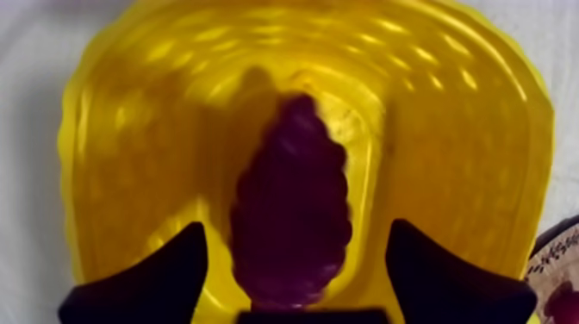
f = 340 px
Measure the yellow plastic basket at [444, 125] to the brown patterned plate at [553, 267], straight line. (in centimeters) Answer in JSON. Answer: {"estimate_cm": 23.9}
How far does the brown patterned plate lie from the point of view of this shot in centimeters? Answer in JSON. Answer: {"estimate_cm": 25.1}
